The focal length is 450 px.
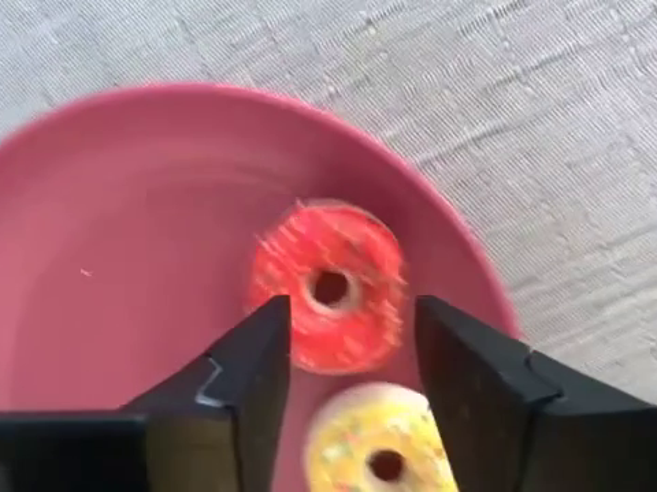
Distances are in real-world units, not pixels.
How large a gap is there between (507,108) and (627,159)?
42mm

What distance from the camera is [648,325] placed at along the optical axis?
14.8cm

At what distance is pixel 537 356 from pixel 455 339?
0.047 ft

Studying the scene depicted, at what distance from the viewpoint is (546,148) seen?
0.15 m

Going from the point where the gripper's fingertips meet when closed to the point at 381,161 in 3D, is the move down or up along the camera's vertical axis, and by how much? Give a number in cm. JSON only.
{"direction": "up", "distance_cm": 4.3}

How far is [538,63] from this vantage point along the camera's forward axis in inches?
5.74

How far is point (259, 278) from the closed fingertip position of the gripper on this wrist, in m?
0.04

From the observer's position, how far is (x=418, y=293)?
140mm

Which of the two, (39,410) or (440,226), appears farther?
(39,410)

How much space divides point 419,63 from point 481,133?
31 mm

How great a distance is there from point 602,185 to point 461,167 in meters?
0.05

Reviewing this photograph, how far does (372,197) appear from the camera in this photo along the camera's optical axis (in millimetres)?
135

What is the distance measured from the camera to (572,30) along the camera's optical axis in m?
0.14

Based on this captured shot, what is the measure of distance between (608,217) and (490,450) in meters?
0.11

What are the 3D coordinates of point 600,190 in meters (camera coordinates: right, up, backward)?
(0.089, 0.018, -0.147)

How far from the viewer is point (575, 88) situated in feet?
0.48

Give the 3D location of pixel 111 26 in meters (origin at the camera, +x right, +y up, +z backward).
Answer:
(-0.077, 0.077, -0.154)

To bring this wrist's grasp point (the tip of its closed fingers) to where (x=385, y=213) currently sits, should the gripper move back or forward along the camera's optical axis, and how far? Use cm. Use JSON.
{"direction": "forward", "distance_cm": 2.7}

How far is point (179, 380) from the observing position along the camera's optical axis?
0.06 m

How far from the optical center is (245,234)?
0.492 feet

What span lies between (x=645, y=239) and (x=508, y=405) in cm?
11.4

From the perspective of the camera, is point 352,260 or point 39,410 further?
point 39,410

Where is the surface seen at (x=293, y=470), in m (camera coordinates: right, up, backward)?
(-0.012, -0.078, -0.153)

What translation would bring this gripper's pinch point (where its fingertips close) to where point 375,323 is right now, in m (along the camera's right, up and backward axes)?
(0.006, -0.004, -0.024)

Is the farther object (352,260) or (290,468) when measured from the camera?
(290,468)
